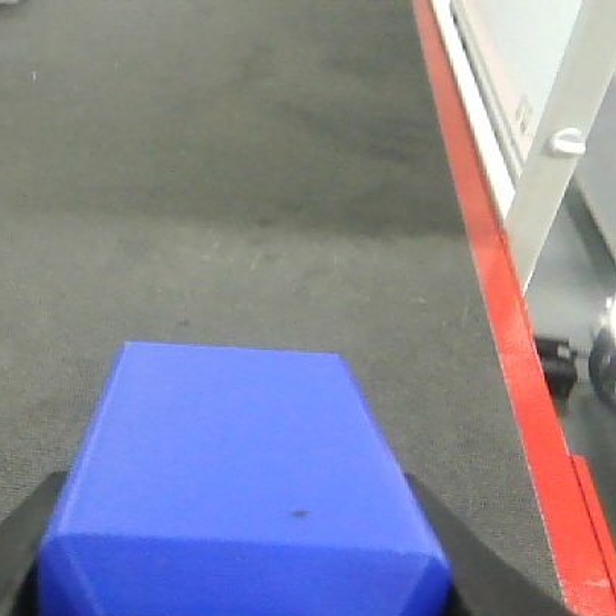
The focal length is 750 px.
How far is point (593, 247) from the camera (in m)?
1.950
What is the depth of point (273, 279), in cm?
60.0
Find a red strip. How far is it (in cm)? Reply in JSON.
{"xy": [589, 566], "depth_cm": 42.3}
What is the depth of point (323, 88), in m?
0.864
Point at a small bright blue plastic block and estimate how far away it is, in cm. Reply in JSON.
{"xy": [244, 569], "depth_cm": 8.5}
